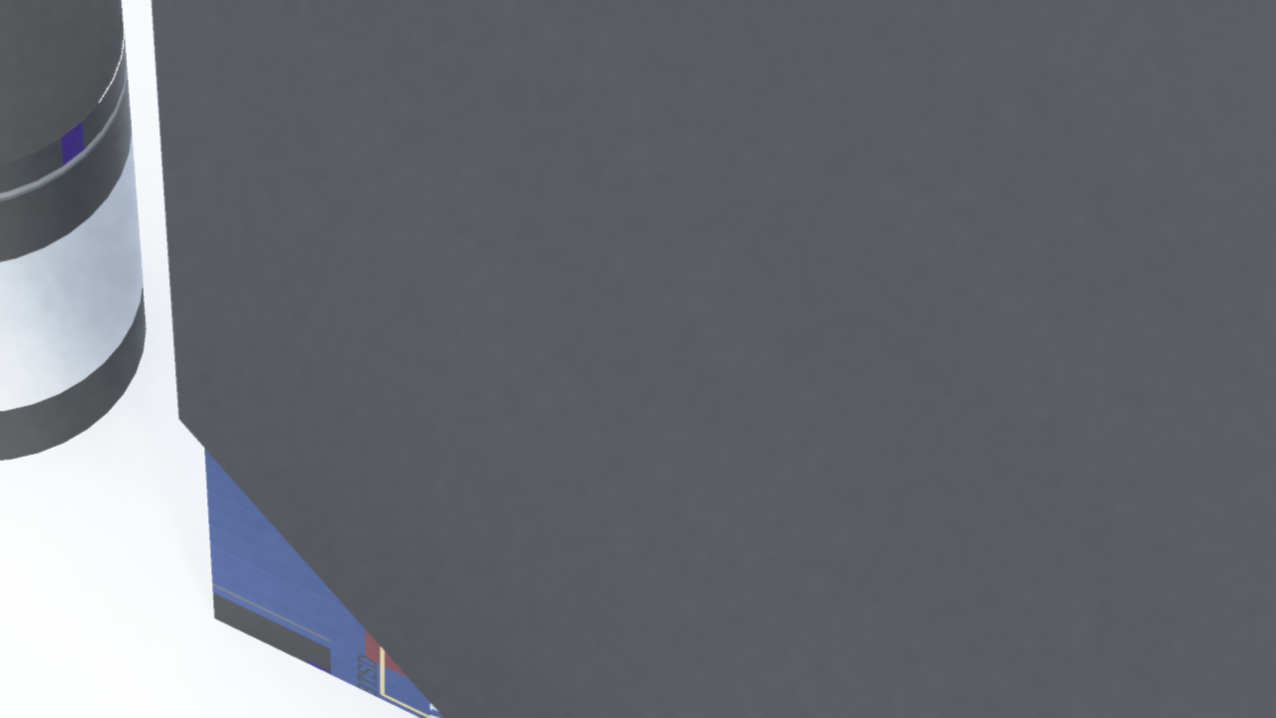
> How much is the distance from the spot at column 420, row 531 to the spot at column 600, row 127? I need it in cm. Use a full sentence.
A straight line from the spot at column 420, row 531 to the spot at column 600, row 127 would be 11.2 centimetres long.
> depth of the spot at column 10, row 27
I need it in cm. Use a full sentence.
The spot at column 10, row 27 appears at a camera distance of 66.4 centimetres.
> How far from the camera would you say the spot at column 23, row 255 is? I need it in cm. Use a full sentence.
The distance from the camera to the spot at column 23, row 255 is 70.0 centimetres.
> which is nearer, the spot at column 45, row 63 or the spot at column 597, row 432
Use a full sentence.
Between the spot at column 45, row 63 and the spot at column 597, row 432, the one closer to the camera is the spot at column 597, row 432.
> Say which is more distant from the camera: the spot at column 1109, row 208 or the spot at column 420, row 531. Use a full sentence.
Measured from the camera, the farther of the spot at column 1109, row 208 and the spot at column 420, row 531 is the spot at column 420, row 531.
> Say the depth of the spot at column 600, row 127. I need it in cm. Use a full sentence.
The spot at column 600, row 127 has a depth from the camera of 43.4 centimetres.
> The spot at column 23, row 255 is how far from the spot at column 597, row 432? I need it in cm. Reply in plain English.
Straight-line distance, the spot at column 597, row 432 to the spot at column 23, row 255: 24.7 centimetres.
> What's the 3D distance the spot at column 1109, row 208 to the spot at column 10, row 27? I need it in cm. Reply in plain English.
Straight-line distance, the spot at column 1109, row 208 to the spot at column 10, row 27: 33.3 centimetres.
